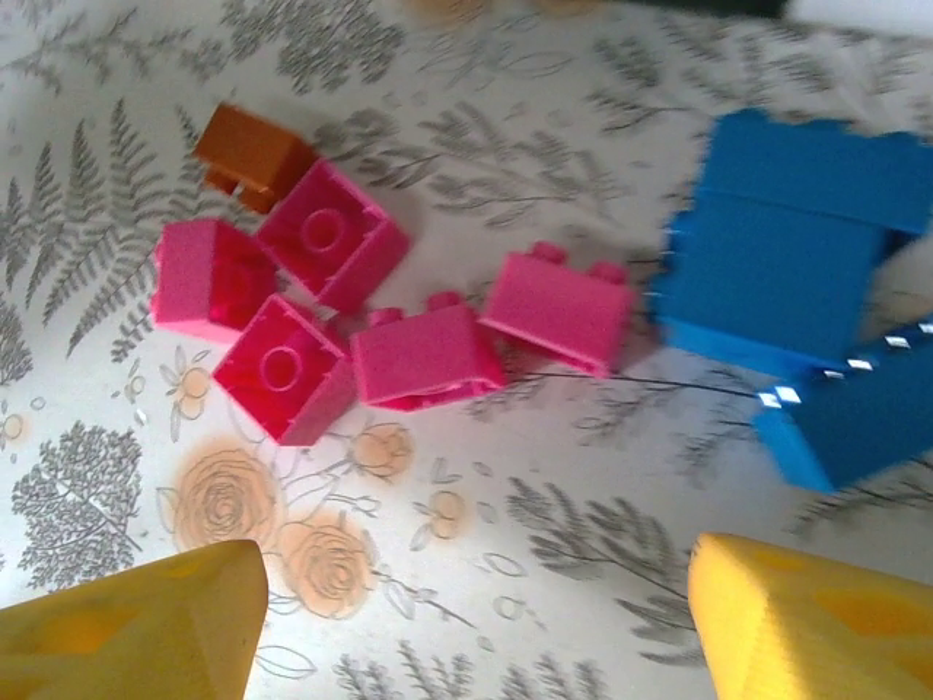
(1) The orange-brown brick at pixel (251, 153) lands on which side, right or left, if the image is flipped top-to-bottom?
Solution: left
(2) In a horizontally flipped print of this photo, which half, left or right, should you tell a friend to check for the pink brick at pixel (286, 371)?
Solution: right
